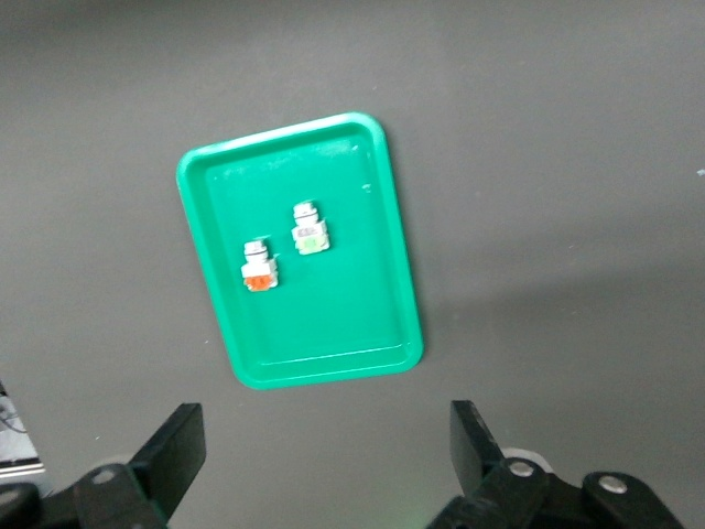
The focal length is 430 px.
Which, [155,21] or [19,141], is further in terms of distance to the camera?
[19,141]

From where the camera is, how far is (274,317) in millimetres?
596

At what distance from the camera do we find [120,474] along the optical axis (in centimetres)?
10.7

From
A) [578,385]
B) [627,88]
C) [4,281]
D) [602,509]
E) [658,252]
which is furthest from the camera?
[4,281]

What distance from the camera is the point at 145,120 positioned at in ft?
1.788

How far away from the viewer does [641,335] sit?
53.9cm

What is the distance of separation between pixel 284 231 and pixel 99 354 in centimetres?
35.9

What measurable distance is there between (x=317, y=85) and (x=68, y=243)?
0.419 meters

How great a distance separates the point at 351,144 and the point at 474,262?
21.2 centimetres

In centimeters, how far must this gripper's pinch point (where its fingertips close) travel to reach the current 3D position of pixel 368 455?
52.1

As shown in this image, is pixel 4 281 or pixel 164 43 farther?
pixel 4 281

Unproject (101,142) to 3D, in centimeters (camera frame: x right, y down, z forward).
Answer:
(-33.6, -16.7, 56.0)

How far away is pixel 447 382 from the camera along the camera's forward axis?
1.934ft

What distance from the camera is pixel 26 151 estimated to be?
0.576 meters

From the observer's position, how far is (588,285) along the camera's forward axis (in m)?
0.531

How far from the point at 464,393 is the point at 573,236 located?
0.830ft

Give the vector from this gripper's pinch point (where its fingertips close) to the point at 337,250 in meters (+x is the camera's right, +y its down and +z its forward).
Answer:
(-0.013, -0.086, 0.394)

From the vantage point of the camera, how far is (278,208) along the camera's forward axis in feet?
1.816

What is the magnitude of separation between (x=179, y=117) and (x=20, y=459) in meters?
0.657

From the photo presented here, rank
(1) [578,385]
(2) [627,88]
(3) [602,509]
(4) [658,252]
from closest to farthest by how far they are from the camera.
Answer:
(3) [602,509], (2) [627,88], (4) [658,252], (1) [578,385]

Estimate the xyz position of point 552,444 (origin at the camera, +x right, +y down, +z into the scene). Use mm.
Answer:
(276, 246, 595)

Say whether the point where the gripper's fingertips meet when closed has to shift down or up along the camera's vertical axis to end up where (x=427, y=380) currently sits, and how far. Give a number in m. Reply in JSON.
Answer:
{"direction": "down", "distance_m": 0.093}

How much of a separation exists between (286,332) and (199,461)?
45.6cm

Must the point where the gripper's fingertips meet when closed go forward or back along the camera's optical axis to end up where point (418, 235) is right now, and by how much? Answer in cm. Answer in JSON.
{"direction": "forward", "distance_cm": 37.7}

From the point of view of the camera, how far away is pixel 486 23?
47.0 centimetres

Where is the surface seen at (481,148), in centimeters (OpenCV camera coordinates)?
(14.9, -14.3, 50.5)

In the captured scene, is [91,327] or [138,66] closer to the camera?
[138,66]
